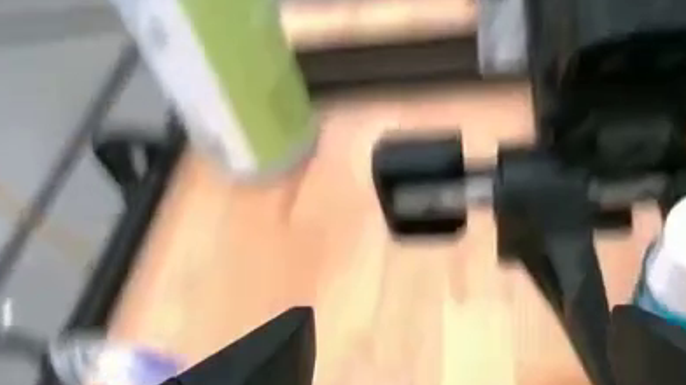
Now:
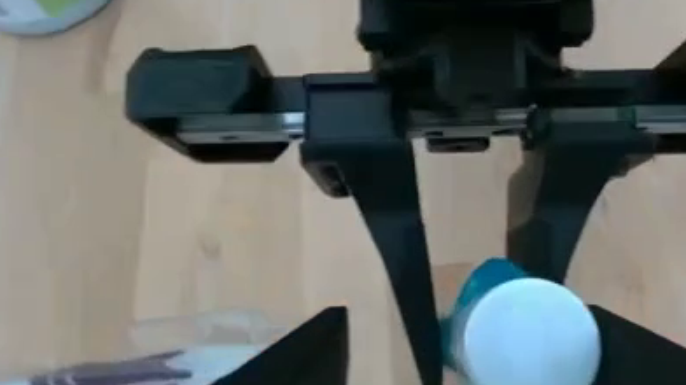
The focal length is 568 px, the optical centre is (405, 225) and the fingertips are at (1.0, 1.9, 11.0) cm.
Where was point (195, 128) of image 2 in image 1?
[408, 196]
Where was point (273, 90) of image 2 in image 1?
[465, 168]
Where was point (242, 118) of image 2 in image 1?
[446, 184]
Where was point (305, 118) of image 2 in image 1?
[496, 180]
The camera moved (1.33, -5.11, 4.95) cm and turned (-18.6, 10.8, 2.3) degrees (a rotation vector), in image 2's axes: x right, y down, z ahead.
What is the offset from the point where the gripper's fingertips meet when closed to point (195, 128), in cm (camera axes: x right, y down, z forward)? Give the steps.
Same point in image 1: (408, 196)
Lens distortion: small
With the camera's turn undone = (408, 196) rotated by (18.6, -10.8, -2.3) degrees = (290, 0)
Disparity in y = 0 - 128 = -128 px
Pixels from centre = 0 - 225 = -225 px
Depth = (focal length · move down - pixels from centre · move ahead) / disparity = (568 · (-5.11) - (-225) · 4.95) / (-128) = (-2902.48 - (-1113.75)) / (-128) = -1788.73 / (-128) = 14.0 cm
Right of the camera = (x - centre x) · depth / focal length = (195 - 405) · 14.0 / 568 = -5.2 cm
Down from the camera = (y - centre y) · depth / focal length = (128 - 225) · 14.0 / 568 = -2.4 cm
From the fingertips = (right, down, depth) - fingertips = (-5.2, -2.4, 14.0) - (1.0, 1.9, 11.0) = (-6.2, -4.3, 3.0) cm
If I closed now, would that point be between the fingertips? no
